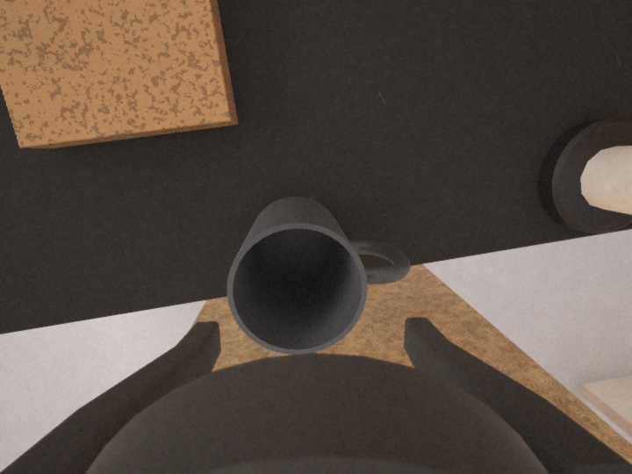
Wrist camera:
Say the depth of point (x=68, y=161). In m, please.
0.269 metres
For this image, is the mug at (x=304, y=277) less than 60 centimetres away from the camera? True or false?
True
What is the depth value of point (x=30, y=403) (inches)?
45.4 inches
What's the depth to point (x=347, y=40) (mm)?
262 millimetres
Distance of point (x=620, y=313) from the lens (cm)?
121.9 centimetres
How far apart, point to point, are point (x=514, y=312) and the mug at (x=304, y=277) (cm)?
113.6 centimetres
